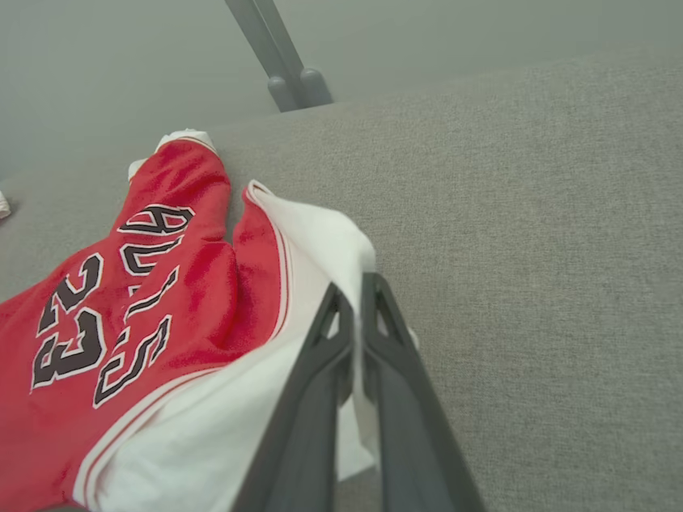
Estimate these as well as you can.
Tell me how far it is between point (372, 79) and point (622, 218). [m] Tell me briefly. The 3D distance between point (372, 79) and point (622, 218) comes to 0.571 m.
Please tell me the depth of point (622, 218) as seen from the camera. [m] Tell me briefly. Seen from the camera, point (622, 218) lies at a depth of 0.222 m.
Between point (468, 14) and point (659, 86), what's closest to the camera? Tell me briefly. Of point (468, 14) and point (659, 86), the lower depth value goes to point (659, 86).
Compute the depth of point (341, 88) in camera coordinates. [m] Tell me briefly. The distance from the camera to point (341, 88) is 0.728 m.
